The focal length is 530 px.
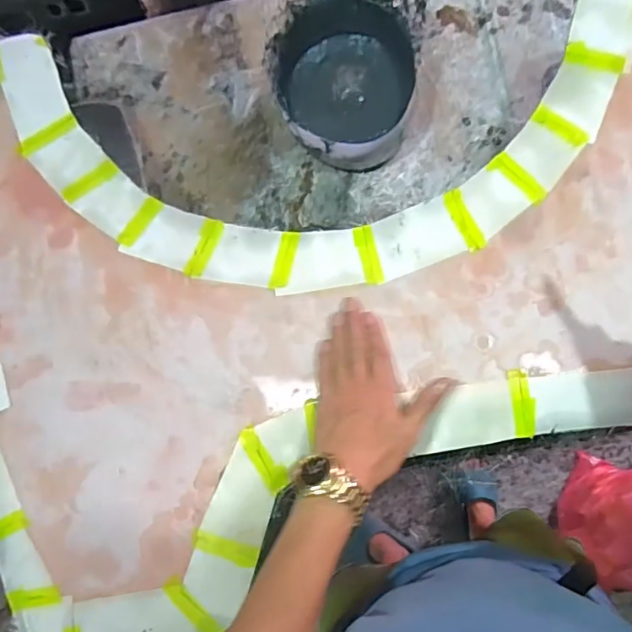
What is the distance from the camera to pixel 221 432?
1.685 ft

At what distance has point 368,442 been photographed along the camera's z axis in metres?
0.418

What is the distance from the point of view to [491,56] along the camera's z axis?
0.715 metres

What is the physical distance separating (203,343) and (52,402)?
15.9 centimetres

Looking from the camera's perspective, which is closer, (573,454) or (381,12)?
(381,12)

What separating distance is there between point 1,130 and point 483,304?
0.521 meters

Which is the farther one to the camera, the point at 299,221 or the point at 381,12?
the point at 299,221

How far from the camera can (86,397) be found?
0.542 metres

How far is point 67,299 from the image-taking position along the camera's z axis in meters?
0.565

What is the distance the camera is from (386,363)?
47.5 centimetres

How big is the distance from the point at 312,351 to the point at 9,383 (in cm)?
29.9

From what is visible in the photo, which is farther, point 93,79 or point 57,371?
point 93,79

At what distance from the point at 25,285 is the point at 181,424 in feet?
0.695

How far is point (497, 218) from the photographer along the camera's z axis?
1.640 ft

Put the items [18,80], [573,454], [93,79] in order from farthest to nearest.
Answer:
[573,454] > [93,79] > [18,80]

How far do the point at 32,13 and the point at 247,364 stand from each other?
4.201 ft

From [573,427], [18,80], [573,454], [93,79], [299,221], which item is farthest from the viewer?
[573,454]

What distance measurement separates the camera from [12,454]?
54.8 cm

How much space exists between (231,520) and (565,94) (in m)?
0.516

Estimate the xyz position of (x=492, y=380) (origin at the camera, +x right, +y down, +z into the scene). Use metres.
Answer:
(0.166, 0.063, 0.469)

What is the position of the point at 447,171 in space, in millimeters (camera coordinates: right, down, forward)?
(179, -184, 709)

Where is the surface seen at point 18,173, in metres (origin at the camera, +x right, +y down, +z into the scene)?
(-0.292, -0.136, 0.611)

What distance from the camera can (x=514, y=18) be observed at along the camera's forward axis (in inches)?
28.06
